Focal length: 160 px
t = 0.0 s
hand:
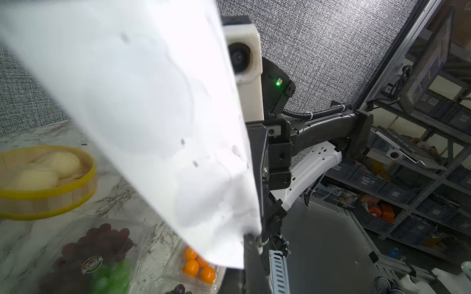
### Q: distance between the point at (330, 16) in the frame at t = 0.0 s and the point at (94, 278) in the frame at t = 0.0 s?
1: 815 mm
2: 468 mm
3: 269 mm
1

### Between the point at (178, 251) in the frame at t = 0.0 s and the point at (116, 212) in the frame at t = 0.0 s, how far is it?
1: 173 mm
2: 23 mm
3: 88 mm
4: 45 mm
1

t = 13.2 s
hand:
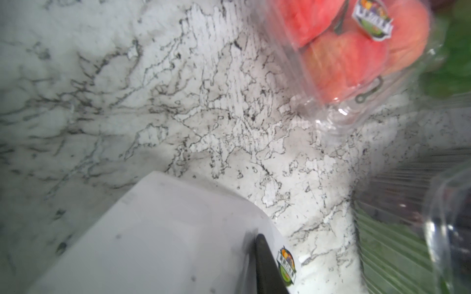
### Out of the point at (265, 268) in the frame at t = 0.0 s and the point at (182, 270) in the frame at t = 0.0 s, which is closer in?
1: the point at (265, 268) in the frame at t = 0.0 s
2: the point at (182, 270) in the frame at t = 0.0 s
2

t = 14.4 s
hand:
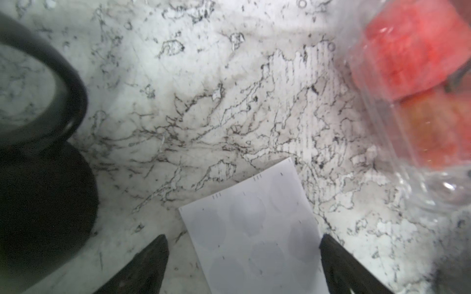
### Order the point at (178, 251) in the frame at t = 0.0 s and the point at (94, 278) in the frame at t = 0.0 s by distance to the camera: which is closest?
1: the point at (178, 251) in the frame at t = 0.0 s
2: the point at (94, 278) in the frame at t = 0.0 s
2

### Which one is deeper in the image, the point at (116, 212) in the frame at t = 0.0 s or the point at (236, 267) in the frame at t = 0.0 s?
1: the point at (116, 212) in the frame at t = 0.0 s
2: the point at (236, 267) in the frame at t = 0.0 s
1

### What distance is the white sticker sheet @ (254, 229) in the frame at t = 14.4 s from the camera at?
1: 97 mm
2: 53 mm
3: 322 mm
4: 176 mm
1

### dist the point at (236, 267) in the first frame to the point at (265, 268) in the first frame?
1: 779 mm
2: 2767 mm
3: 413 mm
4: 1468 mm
3

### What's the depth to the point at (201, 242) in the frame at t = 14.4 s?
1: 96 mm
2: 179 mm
1

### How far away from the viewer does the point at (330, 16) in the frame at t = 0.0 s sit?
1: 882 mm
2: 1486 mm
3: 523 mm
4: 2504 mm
3

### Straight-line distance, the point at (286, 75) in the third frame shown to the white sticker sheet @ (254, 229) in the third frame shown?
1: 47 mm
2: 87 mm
2

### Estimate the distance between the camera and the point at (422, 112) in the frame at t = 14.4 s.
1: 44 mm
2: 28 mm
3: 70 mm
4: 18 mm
3

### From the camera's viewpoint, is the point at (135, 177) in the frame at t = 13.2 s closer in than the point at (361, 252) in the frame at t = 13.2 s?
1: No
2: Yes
2

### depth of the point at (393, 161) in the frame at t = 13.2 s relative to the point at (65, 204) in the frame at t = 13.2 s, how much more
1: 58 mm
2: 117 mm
1

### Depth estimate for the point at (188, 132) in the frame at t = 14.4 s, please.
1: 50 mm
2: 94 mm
2

